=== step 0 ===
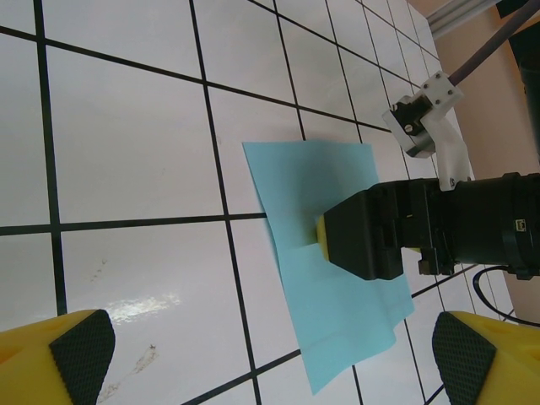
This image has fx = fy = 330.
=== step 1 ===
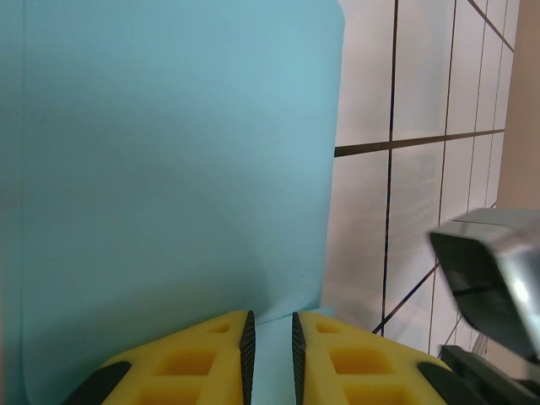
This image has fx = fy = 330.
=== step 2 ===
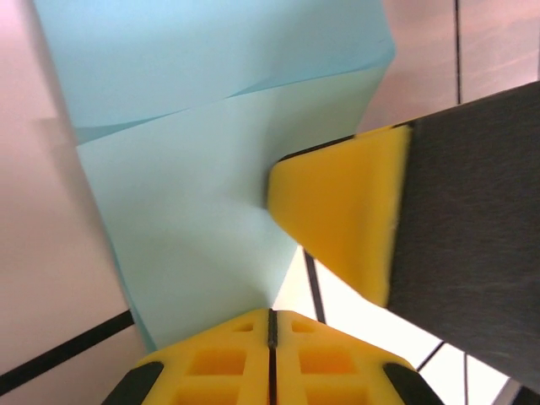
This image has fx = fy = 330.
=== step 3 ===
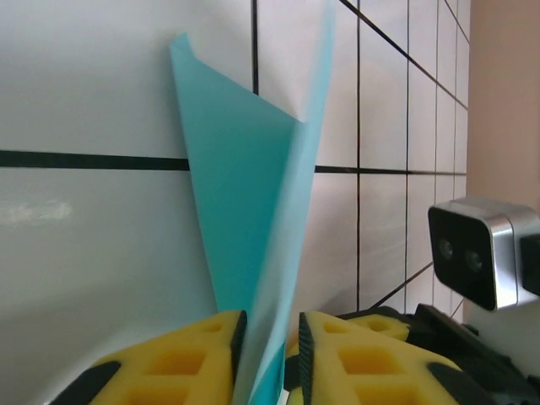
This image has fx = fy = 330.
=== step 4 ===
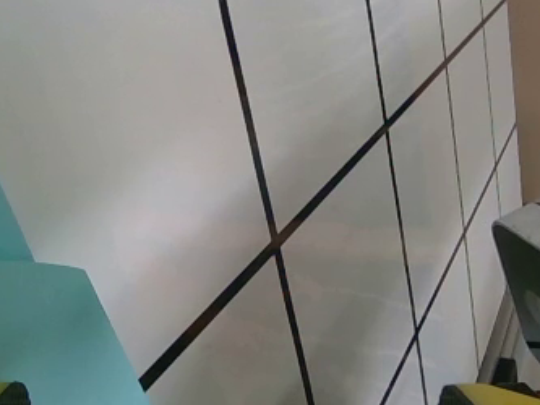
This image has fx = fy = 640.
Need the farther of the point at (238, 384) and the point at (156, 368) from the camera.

The point at (238, 384).

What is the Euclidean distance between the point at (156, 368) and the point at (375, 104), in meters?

0.150 m.

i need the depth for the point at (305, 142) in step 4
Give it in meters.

0.200 m.

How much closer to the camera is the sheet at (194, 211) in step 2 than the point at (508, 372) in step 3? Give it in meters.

0.050 m.

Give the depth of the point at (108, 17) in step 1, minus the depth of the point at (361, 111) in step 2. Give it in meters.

-0.048 m.

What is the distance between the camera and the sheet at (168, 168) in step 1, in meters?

0.075 m.

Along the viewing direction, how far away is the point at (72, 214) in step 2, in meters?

0.065 m.

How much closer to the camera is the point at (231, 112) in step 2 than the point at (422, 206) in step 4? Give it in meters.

0.225 m.

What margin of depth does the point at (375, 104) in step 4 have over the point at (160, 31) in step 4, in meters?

0.115 m.

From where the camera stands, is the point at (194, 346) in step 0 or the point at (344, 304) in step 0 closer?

The point at (194, 346) in step 0.

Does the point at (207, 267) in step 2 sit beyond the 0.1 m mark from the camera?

No.

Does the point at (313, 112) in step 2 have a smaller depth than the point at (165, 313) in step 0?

Yes.

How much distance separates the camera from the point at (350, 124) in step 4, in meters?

0.231 m.

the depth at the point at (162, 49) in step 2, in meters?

0.071 m.

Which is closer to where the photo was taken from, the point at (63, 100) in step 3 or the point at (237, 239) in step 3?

The point at (63, 100) in step 3.

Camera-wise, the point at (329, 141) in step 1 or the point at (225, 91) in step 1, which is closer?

The point at (225, 91) in step 1.

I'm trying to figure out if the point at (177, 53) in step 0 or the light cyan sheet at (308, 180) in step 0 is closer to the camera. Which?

The point at (177, 53) in step 0.

